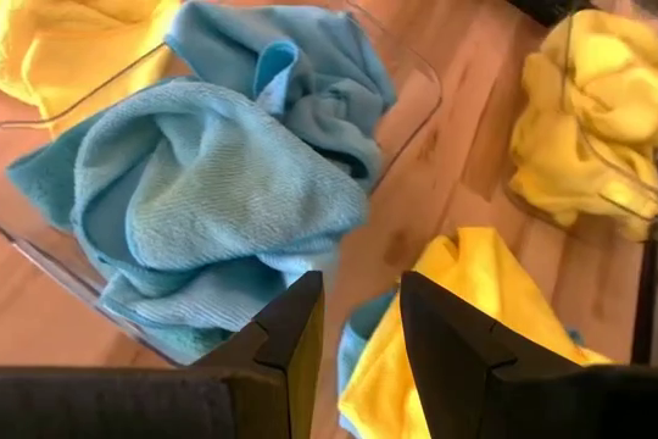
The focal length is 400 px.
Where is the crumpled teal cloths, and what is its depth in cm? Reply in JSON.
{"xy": [201, 183], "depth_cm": 18.3}
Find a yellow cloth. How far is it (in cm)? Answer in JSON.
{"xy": [494, 287], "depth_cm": 31.2}
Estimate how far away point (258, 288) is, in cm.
20.1
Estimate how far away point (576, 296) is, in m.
0.38
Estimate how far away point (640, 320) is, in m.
0.39
